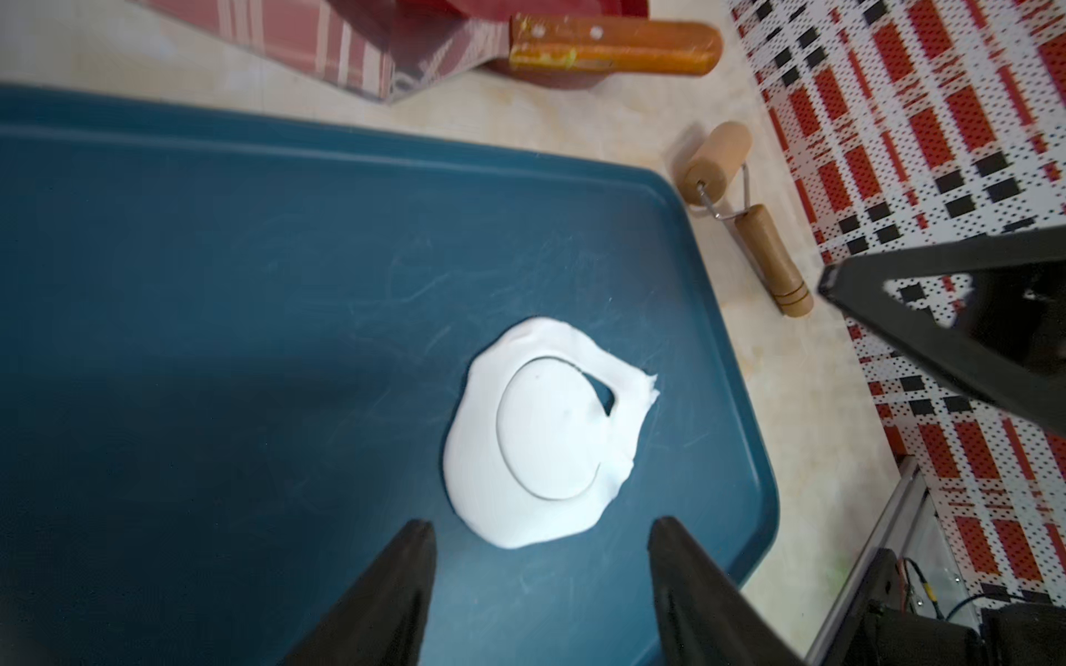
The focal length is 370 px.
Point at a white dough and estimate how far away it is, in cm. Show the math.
Location: (538, 456)
Edges: (504, 547), (581, 332)
Span in the image = sqrt((581 - 504)^2 + (547 - 332)^2) = 228 px
Actual span: about 10.4 cm
Depth = focal length * actual span / span in the image = 370 * 10.4 / 228 = 16.9 cm
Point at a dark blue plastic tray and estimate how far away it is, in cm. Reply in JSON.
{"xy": [261, 281], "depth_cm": 13.4}
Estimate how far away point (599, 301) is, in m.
0.23
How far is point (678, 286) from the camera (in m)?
0.28
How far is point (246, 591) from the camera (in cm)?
11.1
